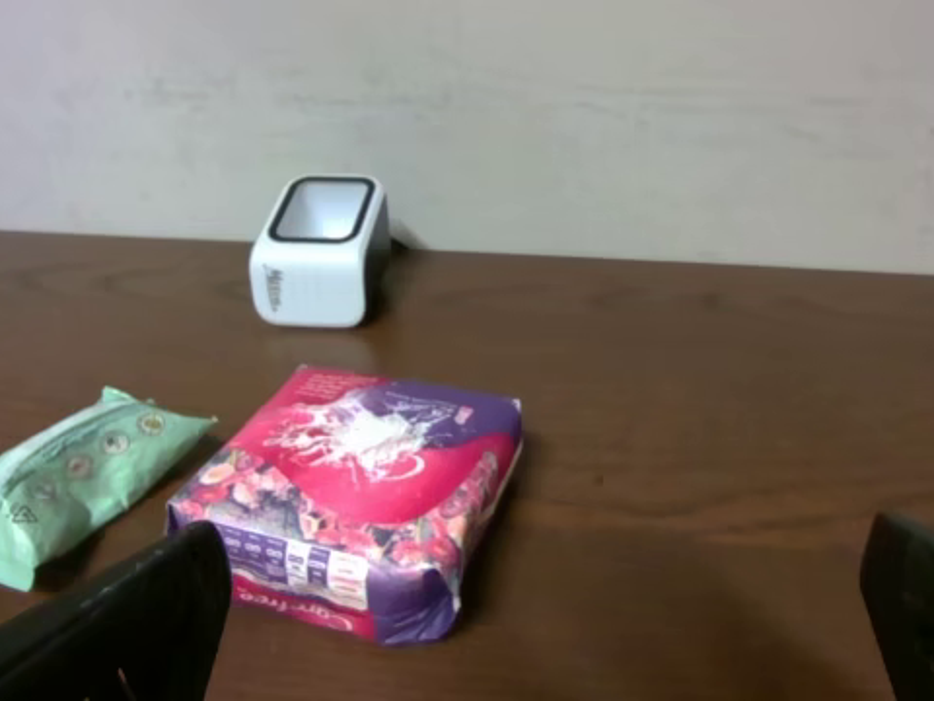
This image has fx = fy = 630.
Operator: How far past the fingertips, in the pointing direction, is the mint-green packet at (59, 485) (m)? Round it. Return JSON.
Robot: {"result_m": 0.17}
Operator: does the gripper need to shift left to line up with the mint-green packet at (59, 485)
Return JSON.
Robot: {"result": true}
